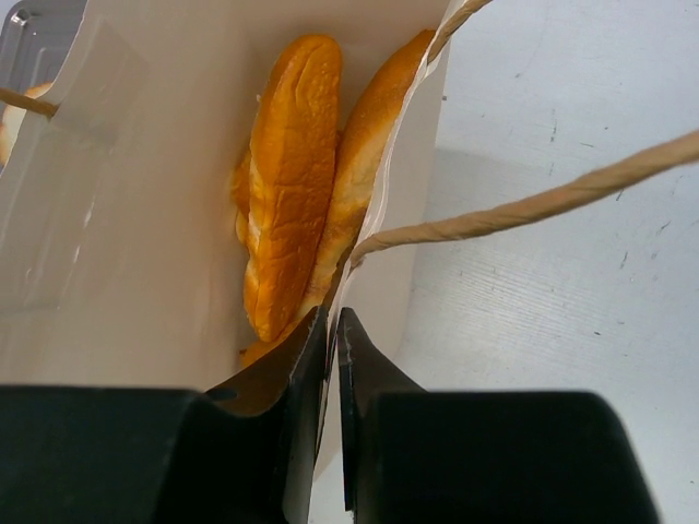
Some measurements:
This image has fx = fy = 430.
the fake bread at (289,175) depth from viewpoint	25.9 cm
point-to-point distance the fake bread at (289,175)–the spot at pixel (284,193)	1.2 cm
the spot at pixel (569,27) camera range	41.6 cm
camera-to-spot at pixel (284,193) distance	26.3 cm
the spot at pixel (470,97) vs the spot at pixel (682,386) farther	the spot at pixel (470,97)
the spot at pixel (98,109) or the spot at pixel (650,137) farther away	the spot at pixel (650,137)
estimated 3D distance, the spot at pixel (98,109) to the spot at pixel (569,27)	44.1 cm
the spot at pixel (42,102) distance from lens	14.3 cm
